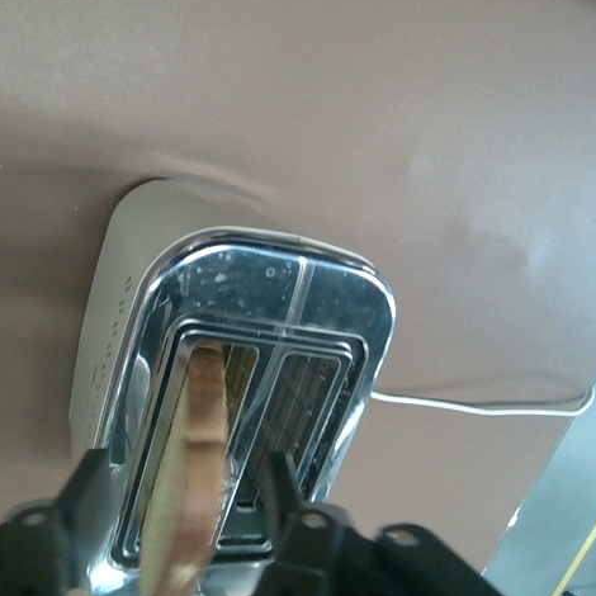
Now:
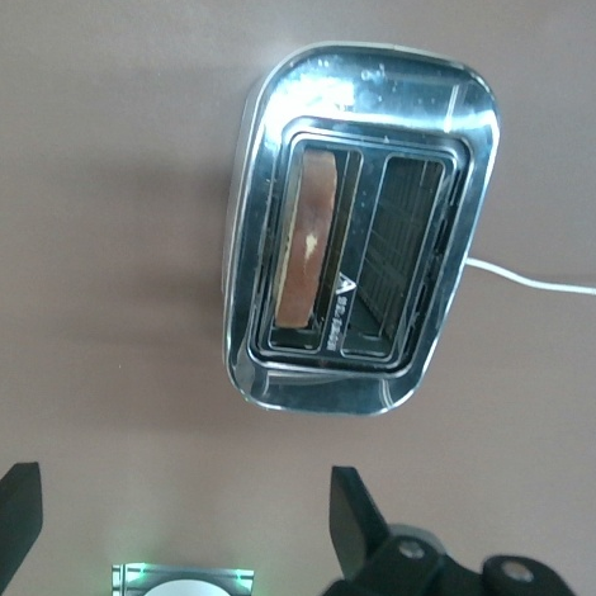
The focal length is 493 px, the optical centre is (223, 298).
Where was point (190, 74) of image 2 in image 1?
[43, 171]
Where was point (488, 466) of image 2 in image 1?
hidden
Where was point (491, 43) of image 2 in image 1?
[364, 178]
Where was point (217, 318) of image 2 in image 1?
[62, 442]
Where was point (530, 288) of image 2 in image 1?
[378, 399]
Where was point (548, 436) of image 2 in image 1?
[381, 524]
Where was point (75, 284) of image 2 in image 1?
out of view
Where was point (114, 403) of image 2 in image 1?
out of view
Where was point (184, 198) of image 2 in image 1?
[27, 311]
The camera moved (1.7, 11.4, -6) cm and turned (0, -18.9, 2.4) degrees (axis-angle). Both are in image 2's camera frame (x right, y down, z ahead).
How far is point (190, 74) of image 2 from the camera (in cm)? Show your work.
In image 1: (43, 171)
Lens distortion: small
With the camera's turn undone = (43, 171) rotated by (0, 18.9, -2.4) degrees = (208, 183)
Parallax in y = 183 - 74 = 109 px
Pixels from centre = 183 - 298 = -115 px
Depth = (focal length * move down - pixels from centre * move ahead) / parallax = (493 * 11.4 - (-115) * (-6)) / 109 = (5620.2 - 690) / 109 = 4930.2 / 109 = 45.2 cm
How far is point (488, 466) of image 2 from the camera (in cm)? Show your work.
In image 1: hidden, so can't triangulate
Depth ≈ 61.5 cm
